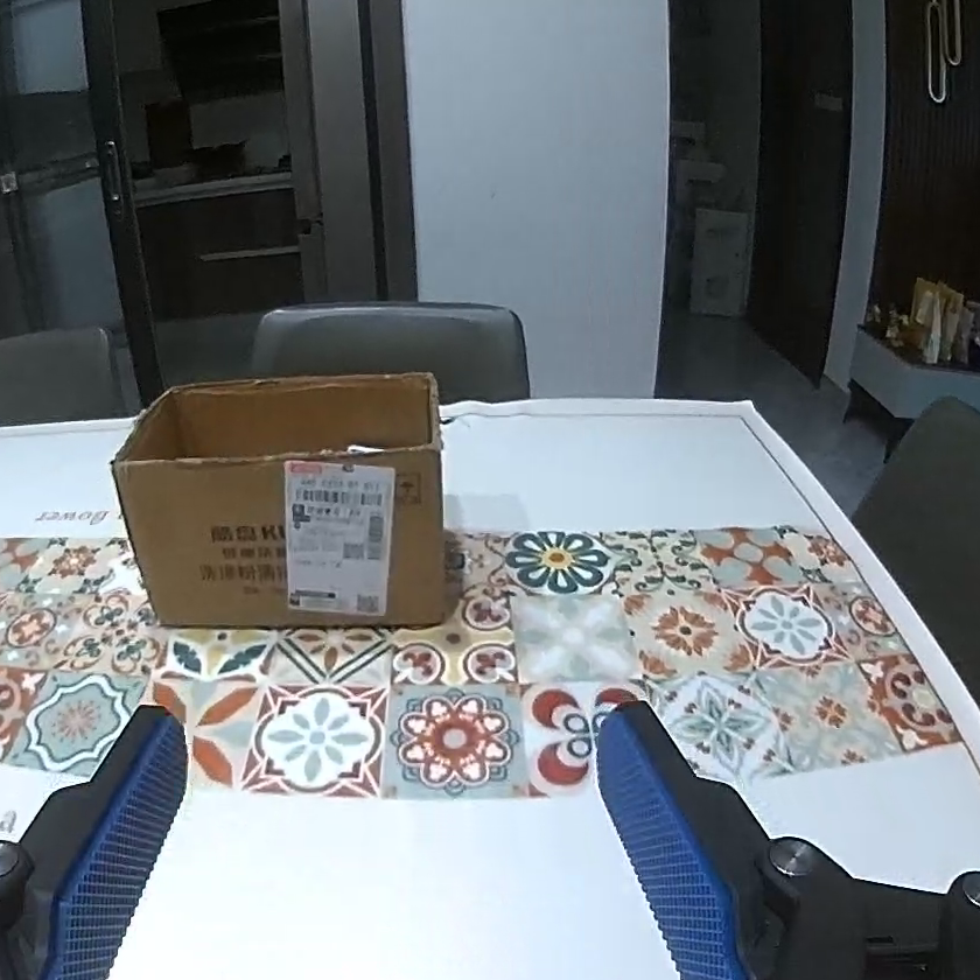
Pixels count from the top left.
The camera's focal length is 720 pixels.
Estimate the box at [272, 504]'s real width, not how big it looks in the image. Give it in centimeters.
In reality, the box at [272, 504] is 22.6 cm wide.
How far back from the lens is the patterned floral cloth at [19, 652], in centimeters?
The patterned floral cloth at [19, 652] sits 54.0 cm from the camera.
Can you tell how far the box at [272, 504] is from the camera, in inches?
The box at [272, 504] is at a depth of 19.1 in.
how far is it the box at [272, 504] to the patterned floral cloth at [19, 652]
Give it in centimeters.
The box at [272, 504] and the patterned floral cloth at [19, 652] are 26.5 cm apart.
